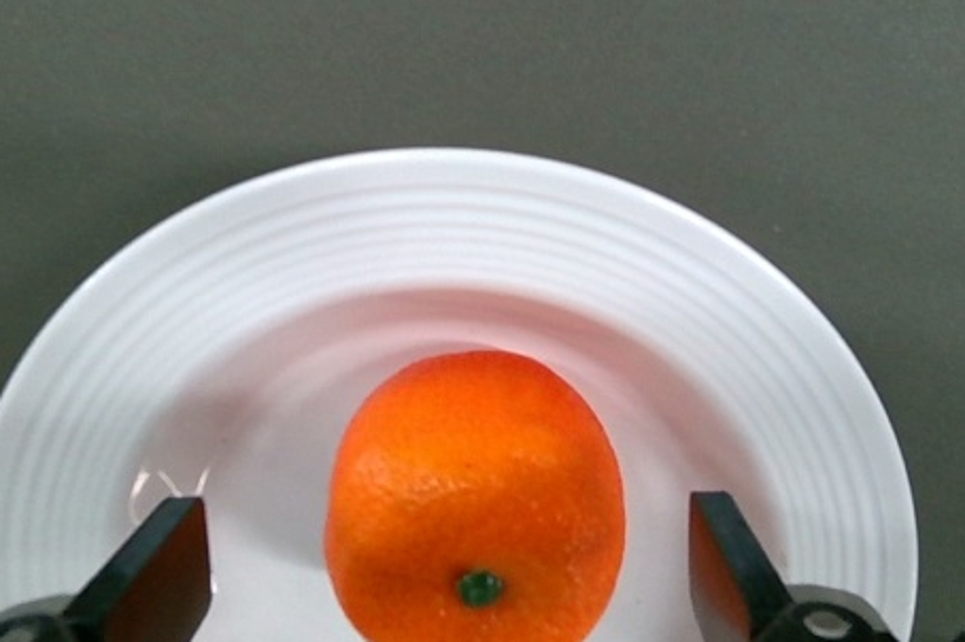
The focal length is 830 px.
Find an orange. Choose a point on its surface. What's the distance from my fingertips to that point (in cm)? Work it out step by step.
Where the fingertips would meet: at (452, 548), depth ~ 16.4 cm
Orange: at (477, 504), depth ~ 15.0 cm
Forward = object depth - fingertip depth = 15.0 - 16.4 = -1.4 cm
Right of the fingertips ~ 0.5 cm
Down from the fingertips ~ -1.3 cm
Straight-line distance = sqrt(forward**2 + right**2 + down**2) = sqrt((-1.4)**2 + 0.5**2 + (-1.3)**2) = 2.0 cm
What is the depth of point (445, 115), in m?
0.20
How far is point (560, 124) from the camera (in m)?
0.20
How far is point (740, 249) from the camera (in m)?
0.17
